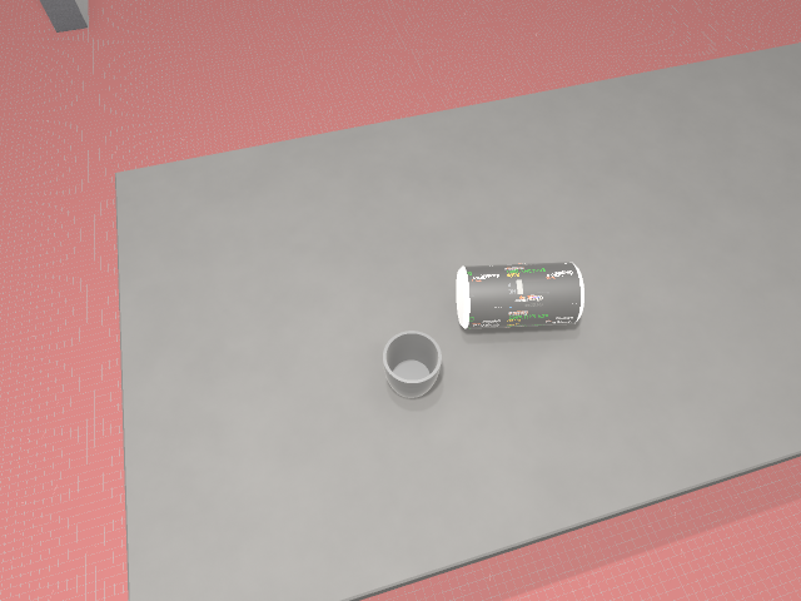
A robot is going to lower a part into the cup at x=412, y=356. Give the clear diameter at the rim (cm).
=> 5.0
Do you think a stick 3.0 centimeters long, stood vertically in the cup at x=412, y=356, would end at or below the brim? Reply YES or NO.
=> YES.
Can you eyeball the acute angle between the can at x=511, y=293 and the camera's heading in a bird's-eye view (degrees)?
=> 86
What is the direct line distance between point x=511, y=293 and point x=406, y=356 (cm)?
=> 12.4
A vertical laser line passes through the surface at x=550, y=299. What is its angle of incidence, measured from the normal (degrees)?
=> 43
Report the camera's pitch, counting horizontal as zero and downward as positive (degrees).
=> 57
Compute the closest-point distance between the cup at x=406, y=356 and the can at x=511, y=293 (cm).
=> 4.4
